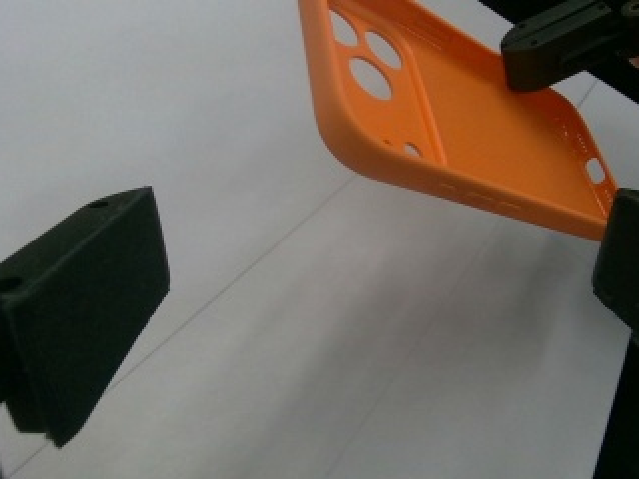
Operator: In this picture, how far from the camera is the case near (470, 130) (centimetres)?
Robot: 16 cm
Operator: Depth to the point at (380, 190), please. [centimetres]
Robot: 28 cm
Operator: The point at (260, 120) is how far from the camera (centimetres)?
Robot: 29 cm
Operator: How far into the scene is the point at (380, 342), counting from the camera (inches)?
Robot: 9 in
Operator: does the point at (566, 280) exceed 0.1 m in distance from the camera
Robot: yep
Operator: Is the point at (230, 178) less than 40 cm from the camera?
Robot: yep
